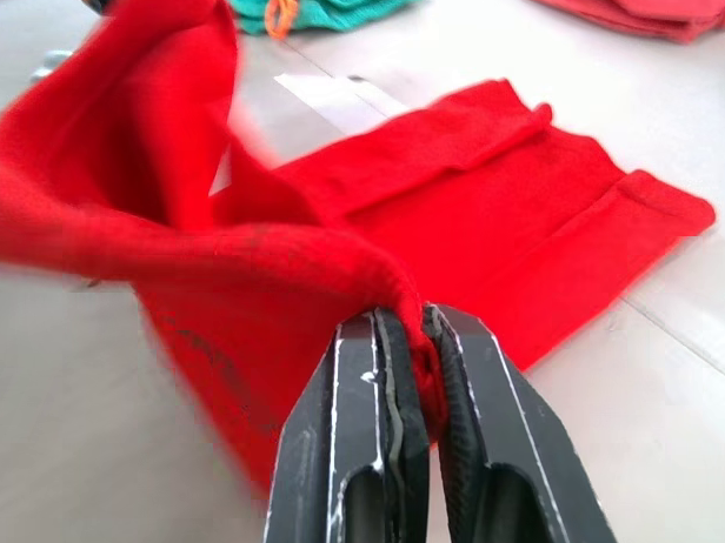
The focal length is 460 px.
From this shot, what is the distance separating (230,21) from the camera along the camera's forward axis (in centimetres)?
14.7

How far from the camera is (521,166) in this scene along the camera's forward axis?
0.280m

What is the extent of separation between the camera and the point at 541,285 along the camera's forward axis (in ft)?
0.741

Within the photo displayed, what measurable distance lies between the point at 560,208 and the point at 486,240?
0.049 m

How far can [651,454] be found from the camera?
0.176m

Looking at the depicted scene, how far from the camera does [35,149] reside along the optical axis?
10.9 centimetres

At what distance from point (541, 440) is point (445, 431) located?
0.014 m

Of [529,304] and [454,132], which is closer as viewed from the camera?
[529,304]

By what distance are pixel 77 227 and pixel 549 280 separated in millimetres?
205

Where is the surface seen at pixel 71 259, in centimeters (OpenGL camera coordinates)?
(-5.3, 0.2, -8.3)

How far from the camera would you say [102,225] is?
0.084 metres

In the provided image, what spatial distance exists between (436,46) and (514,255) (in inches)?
9.15

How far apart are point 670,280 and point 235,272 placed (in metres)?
0.224

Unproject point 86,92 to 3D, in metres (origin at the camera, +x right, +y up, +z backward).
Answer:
(-0.072, 0.047, -0.119)

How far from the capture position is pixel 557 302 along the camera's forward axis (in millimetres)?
219

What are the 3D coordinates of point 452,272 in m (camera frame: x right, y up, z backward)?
(0.046, 0.000, -0.237)

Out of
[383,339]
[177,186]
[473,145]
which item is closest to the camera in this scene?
[383,339]

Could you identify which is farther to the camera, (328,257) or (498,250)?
(498,250)

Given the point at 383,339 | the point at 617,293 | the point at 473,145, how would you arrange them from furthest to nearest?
the point at 473,145 → the point at 617,293 → the point at 383,339

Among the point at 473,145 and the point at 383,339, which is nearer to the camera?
the point at 383,339

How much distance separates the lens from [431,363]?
78mm

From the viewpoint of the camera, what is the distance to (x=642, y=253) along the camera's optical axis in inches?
8.94

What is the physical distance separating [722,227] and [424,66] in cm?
23.7
